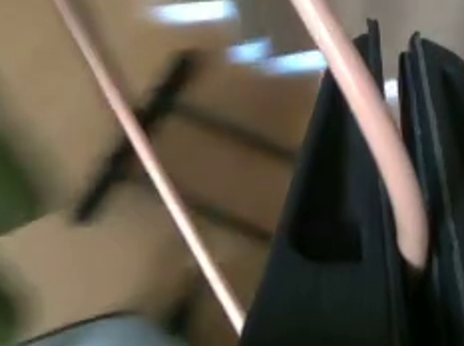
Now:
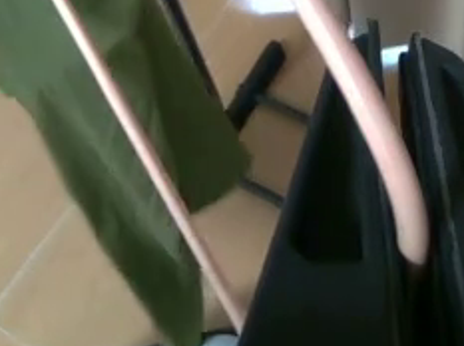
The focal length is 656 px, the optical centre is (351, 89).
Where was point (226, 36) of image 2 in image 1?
[135, 46]
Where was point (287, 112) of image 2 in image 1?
[199, 120]
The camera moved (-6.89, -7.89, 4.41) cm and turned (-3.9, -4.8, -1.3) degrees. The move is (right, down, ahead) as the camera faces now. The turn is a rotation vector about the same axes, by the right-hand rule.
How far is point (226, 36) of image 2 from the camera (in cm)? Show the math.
Same point in image 1: (135, 46)
Lens distortion: small
Corrected for the turn = (135, 46) rotated by (3.9, 4.8, 1.3) degrees = (195, -2)
Parallax in y = -2 − 36 = -38 px
Pixels from centre = -2 − 89 = -91 px
Depth = (focal length × move down − pixels from centre × move ahead) ÷ parallax = (656 × (-7.89) − (-91) × 4.41) ÷ (-38) = (-5175.84 − (-401.31)) ÷ (-38) = -4774.53 ÷ (-38) = 125.6 cm
